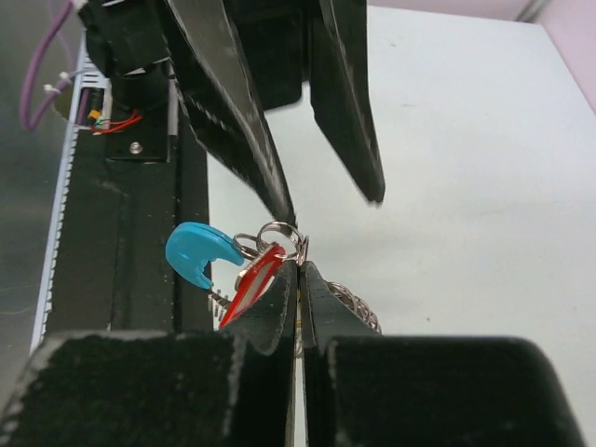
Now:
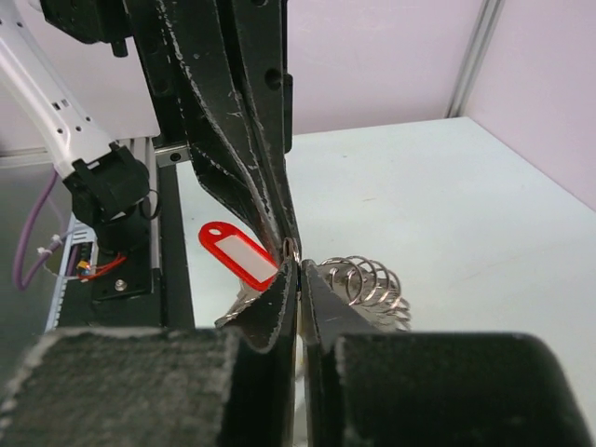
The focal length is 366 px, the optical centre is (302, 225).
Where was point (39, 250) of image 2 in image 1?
[46, 87]
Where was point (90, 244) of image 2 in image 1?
[102, 90]
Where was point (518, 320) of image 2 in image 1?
[515, 265]
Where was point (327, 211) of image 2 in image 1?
hidden
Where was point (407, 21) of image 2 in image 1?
out of view
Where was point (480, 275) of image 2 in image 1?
[495, 214]
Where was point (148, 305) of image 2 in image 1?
[163, 174]
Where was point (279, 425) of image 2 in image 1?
on the gripper
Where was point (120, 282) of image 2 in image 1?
[136, 145]
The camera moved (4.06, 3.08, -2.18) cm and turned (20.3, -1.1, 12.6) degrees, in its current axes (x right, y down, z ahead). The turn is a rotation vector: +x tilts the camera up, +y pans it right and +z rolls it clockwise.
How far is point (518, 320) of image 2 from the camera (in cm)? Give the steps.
In image 1: (515, 265)
Lens distortion: small
With the camera's turn undone = (515, 265) rotated by (-20.3, 1.1, -12.6) degrees = (562, 352)
Parallax in x = 562 - 518 = 44 px
Pixels from centre = 562 - 302 = 260 px
Depth = (focal length * move right - pixels from centre * move ahead) / parallax = (366 * 4.06 - 260 * (-2.18)) / 44 = (1485.96 - (-566.8)) / 44 = 2052.76 / 44 = 46.7 cm
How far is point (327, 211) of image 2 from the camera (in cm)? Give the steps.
In image 1: hidden, so can't triangulate
Depth by eye: about 60.6 cm
